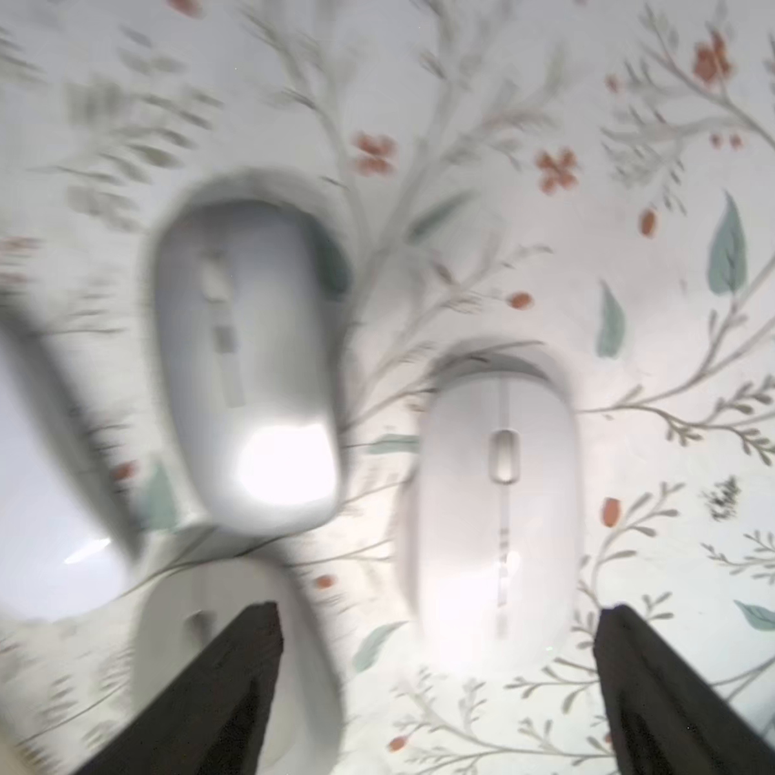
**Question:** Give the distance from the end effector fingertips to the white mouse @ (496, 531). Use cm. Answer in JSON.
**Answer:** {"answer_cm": 5.3}

